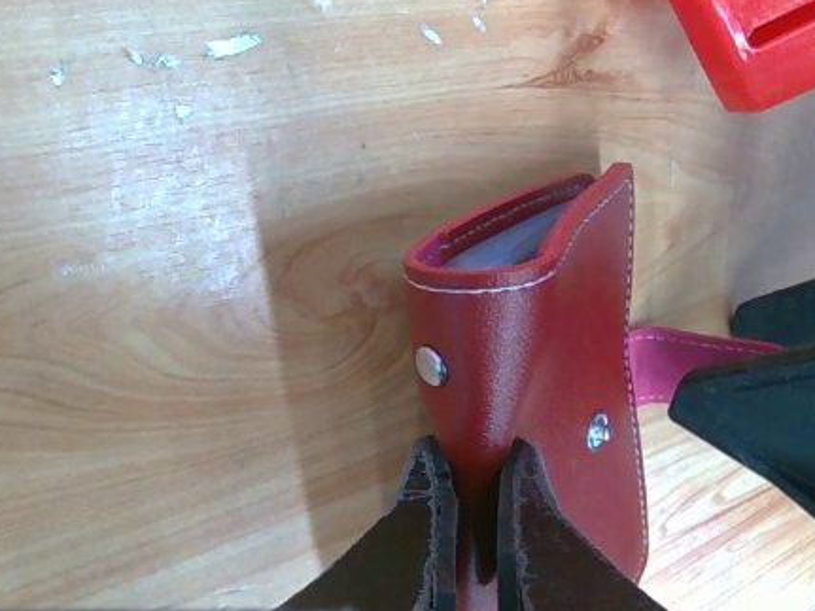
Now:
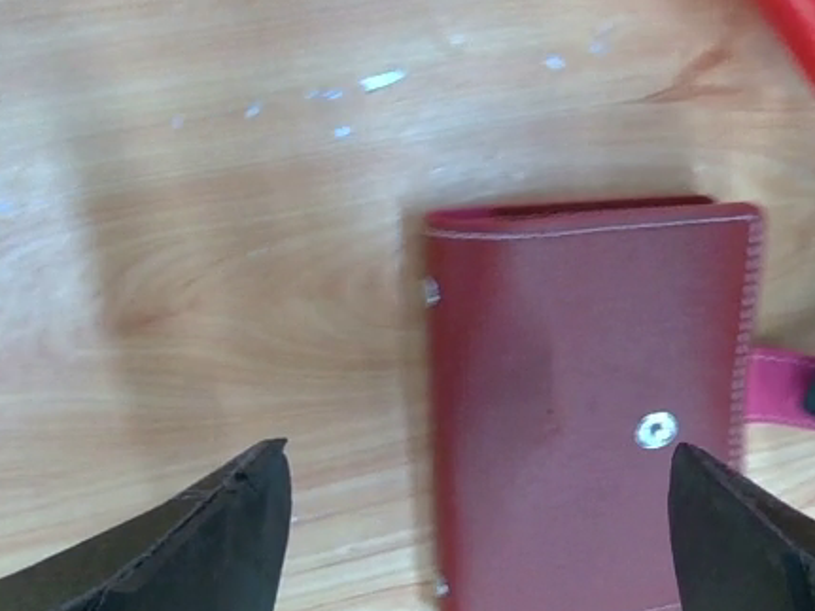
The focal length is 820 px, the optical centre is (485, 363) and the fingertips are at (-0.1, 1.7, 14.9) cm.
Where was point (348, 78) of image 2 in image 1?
[189, 40]
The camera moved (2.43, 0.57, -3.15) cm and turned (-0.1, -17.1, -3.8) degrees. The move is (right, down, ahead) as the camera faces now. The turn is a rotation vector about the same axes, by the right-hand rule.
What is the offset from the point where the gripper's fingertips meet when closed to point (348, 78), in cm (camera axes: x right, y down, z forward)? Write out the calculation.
Match in image 1: (189, 40)
Lens distortion: small
Without the rotation = (189, 40) rotated by (0.1, 17.1, 3.8) degrees = (466, 46)
Shift in x = 466 - 348 = 118 px
Pixels from centre = 466 - 485 = -19 px
Depth = (focal length * move right - pixels from centre * move ahead) / shift = (820 * 2.43 - (-19) * (-3.15)) / 118 = (1992.6 - 59.85) / 118 = 1932.75 / 118 = 16.4 cm
Right of the camera = (x - centre x) * depth / focal length = (348 - 485) * 16.4 / 820 = -2.7 cm
Down from the camera = (y - centre y) * depth / focal length = (78 - 363) * 16.4 / 820 = -5.7 cm
Offset = (right, down, depth) - fingertips = (-2.7, -5.7, 16.4) - (-0.1, 1.7, 14.9) = (-2.6, -7.4, 1.5) cm
Between the fingers? no
